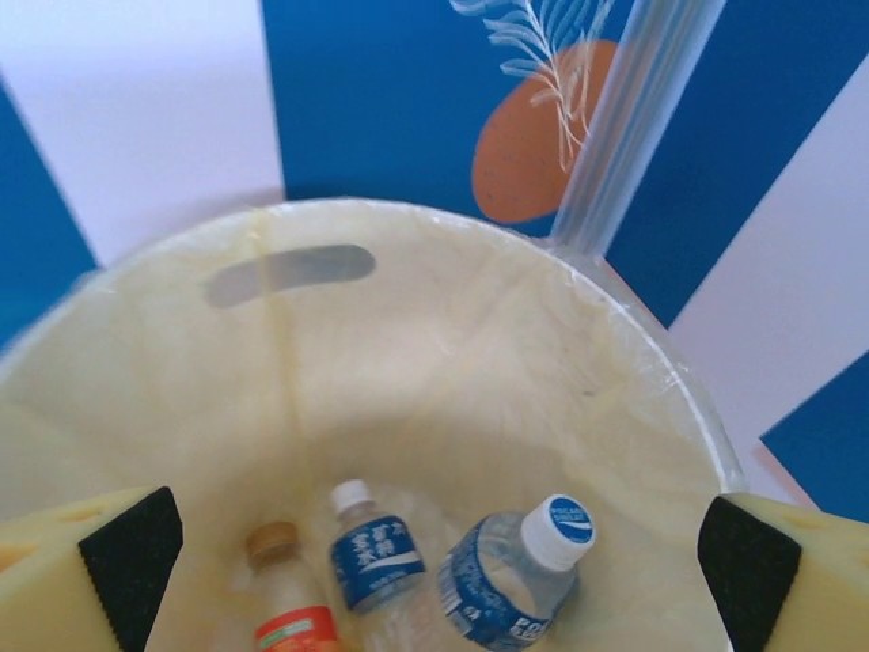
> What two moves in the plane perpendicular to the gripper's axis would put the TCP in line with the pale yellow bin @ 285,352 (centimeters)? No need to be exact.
Left by 9 cm, down by 8 cm
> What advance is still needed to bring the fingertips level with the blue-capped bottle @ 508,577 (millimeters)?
Approx. 113 mm
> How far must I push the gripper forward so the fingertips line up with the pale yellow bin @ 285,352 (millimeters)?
Approx. 204 mm
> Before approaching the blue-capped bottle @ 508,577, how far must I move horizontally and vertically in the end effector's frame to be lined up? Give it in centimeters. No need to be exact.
Right by 4 cm, down by 16 cm
